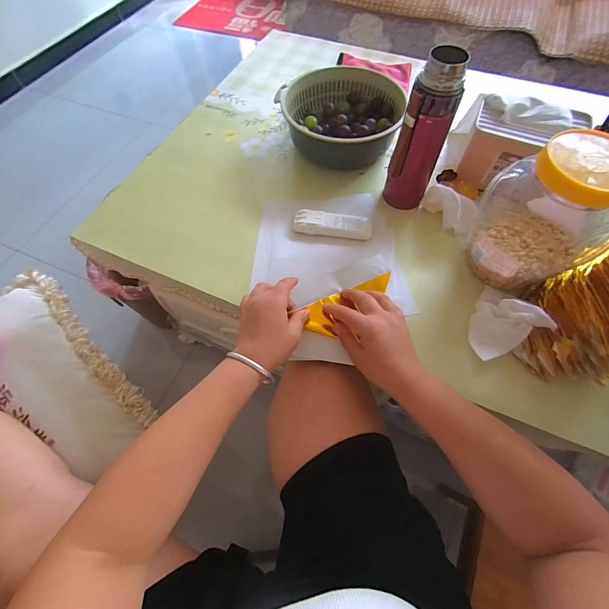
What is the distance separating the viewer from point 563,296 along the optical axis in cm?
40.6

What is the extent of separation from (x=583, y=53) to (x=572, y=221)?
94.1 cm

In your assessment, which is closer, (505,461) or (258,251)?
(505,461)

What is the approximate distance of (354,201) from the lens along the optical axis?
56.3cm

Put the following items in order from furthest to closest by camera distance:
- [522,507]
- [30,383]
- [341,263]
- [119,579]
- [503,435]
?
1. [30,383]
2. [341,263]
3. [503,435]
4. [522,507]
5. [119,579]

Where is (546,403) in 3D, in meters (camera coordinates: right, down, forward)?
(0.307, 0.126, 0.402)

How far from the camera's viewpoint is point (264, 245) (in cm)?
51.3

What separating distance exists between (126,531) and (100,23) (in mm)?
2890

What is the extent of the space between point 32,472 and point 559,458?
36.29 inches

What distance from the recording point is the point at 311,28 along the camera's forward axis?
116.1 centimetres

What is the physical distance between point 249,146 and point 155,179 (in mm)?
191

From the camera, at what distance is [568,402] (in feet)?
1.303

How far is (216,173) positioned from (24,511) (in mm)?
582

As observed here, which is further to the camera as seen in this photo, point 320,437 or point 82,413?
point 82,413

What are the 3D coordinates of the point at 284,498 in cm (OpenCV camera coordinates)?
(-3.0, 28.5, 46.5)

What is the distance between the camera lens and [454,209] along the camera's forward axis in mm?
490

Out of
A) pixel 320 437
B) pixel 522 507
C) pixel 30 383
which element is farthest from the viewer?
pixel 30 383

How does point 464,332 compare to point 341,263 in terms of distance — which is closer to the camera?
point 464,332

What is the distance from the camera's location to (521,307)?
0.411m

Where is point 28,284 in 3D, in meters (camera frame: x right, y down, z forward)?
(-0.574, -0.043, 0.659)

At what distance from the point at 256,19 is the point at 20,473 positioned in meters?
2.571

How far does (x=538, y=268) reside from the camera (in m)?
0.410

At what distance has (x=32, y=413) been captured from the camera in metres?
0.520
